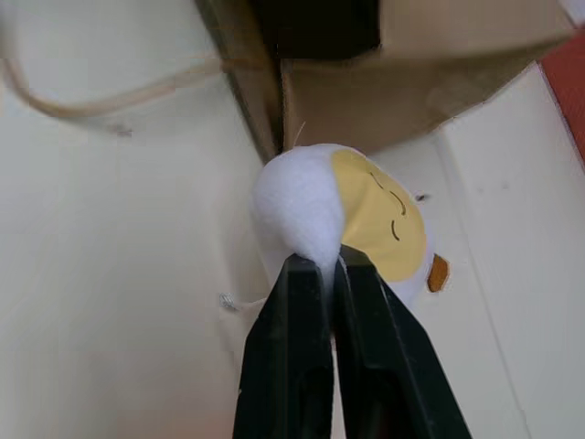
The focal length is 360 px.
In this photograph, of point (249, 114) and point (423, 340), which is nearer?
point (423, 340)

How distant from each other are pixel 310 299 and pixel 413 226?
7.9cm

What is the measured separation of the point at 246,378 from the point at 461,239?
242 millimetres

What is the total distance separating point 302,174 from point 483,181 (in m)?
0.255

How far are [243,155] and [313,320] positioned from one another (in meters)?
0.125

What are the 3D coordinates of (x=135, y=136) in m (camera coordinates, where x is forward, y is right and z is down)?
(0.154, -0.065, -0.036)

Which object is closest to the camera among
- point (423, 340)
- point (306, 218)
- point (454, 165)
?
point (423, 340)

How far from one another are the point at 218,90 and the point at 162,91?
0.028 m

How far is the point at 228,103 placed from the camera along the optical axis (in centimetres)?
18.0

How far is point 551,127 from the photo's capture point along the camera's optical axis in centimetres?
41.8

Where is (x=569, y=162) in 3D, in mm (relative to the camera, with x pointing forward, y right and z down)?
(421, 332, -68)

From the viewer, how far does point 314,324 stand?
6.5 centimetres

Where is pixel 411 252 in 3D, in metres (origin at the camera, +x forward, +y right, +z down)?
(0.129, 0.045, 0.012)

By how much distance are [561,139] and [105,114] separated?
0.492m

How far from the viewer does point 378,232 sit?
0.116m

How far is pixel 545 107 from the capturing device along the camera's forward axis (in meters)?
0.422

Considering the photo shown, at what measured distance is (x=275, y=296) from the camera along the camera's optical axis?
7.3 cm

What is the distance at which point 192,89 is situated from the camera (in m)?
0.173

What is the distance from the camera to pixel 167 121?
163 mm

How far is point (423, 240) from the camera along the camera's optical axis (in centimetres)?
13.8

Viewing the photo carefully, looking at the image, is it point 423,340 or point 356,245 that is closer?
point 423,340

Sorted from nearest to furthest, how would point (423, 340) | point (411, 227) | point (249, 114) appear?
point (423, 340)
point (411, 227)
point (249, 114)

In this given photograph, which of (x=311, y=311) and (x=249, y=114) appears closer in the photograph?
(x=311, y=311)
